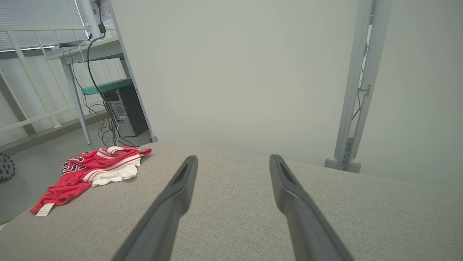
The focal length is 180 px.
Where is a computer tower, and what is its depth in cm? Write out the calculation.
Pixel: (121, 98)
Opposite edges: (118, 89), (134, 136)
Size in pixels = √((134 - 118)² + (136 - 89)²) = 50 px
Actual size ≈ 44.7 cm
Depth = focal length · actual size / size in pixels = 180 · 44.7 / 50 = 160.9 cm
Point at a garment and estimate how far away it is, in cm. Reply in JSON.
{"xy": [103, 166], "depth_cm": 47.2}
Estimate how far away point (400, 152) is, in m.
0.548
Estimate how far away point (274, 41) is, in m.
0.572
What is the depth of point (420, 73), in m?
0.443
